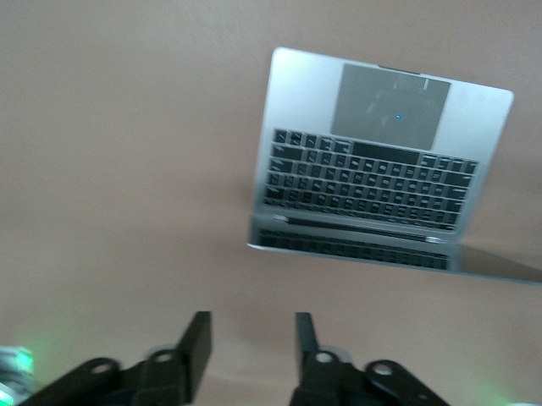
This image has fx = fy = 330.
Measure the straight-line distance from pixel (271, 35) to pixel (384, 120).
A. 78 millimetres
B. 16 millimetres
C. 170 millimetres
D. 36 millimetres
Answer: C.
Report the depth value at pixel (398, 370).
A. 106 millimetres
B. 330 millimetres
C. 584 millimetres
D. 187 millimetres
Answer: A.
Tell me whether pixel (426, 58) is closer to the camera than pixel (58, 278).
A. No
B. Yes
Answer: B.
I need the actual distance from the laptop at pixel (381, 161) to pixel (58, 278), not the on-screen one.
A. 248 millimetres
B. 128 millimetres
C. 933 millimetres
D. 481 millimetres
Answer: D.
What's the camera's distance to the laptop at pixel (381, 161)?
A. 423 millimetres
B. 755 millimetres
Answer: A.
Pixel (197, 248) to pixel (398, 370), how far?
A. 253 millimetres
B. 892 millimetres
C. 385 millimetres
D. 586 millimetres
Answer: C.
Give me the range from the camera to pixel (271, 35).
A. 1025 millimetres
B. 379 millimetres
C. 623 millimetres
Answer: B.
